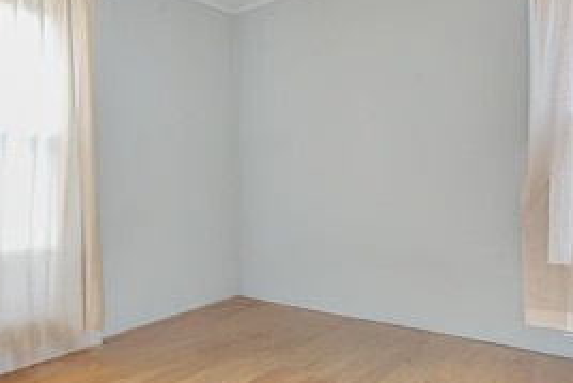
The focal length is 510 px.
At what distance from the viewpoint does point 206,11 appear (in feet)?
13.1

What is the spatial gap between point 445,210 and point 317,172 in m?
0.95

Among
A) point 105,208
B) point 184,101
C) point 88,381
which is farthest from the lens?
point 184,101

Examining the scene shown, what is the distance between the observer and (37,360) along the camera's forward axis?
256cm

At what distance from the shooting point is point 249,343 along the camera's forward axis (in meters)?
3.08

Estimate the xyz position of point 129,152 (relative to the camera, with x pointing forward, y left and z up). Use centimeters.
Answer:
(330, 108, 25)

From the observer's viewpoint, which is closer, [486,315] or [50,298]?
[50,298]

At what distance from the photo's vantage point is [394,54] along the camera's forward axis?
139 inches

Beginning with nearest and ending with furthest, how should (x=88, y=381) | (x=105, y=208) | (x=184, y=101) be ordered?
(x=88, y=381), (x=105, y=208), (x=184, y=101)

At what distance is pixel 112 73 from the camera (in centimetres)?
319

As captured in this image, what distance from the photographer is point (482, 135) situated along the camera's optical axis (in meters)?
3.23

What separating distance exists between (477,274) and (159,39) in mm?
2579

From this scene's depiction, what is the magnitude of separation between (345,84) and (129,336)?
7.45 feet

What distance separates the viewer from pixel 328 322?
142 inches

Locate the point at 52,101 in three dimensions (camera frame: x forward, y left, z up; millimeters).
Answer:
(2673, 1318, 493)

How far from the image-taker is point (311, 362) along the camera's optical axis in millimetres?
2790

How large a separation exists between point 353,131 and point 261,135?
789 mm

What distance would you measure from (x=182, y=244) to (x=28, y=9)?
6.22 feet

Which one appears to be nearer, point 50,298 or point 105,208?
point 50,298

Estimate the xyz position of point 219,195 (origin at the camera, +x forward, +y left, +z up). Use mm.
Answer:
(4077, 589, -47)

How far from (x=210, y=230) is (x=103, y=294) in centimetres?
117

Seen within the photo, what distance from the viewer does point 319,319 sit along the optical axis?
3.65 metres

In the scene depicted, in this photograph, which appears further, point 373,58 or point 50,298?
point 373,58
